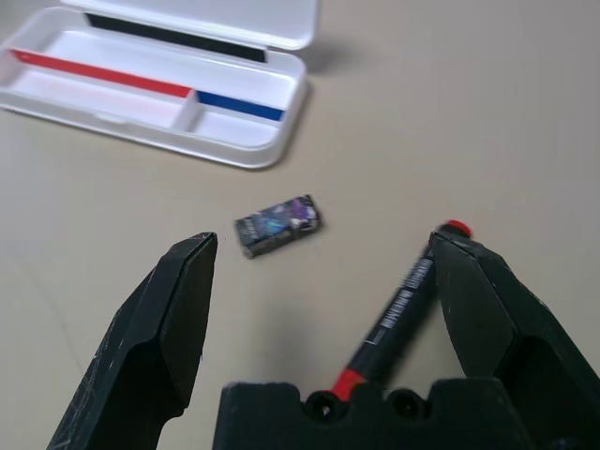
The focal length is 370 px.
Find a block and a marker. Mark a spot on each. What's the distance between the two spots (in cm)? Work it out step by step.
Block: pixel (278, 225), depth ≈ 18.4 cm
Marker: pixel (394, 314), depth ≈ 15.9 cm
Difference in the image plane ≈ 6.4 cm
Depth difference = 18.4 - 15.9 = 2.5 cm
Straight-line distance = √(difference in the image plane² + depth difference²) = √(6.4² + 2.5²) = 6.9 cm
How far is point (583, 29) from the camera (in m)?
0.292
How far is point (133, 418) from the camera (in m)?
0.068
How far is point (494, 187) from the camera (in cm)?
21.2
